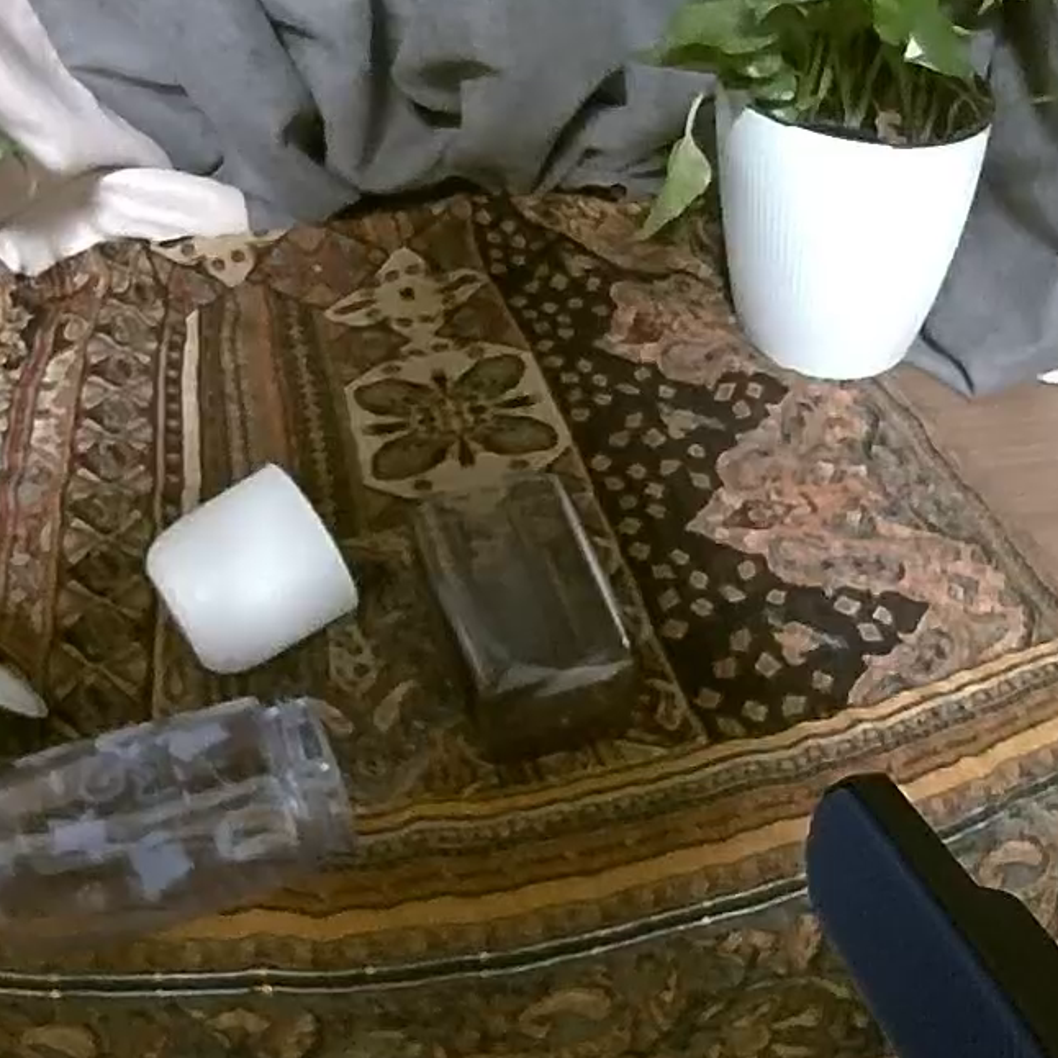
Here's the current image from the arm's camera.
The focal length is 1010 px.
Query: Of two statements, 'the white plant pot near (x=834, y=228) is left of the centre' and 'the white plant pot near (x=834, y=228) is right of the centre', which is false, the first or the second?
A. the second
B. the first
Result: B.
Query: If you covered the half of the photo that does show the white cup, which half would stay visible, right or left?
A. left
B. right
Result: B.
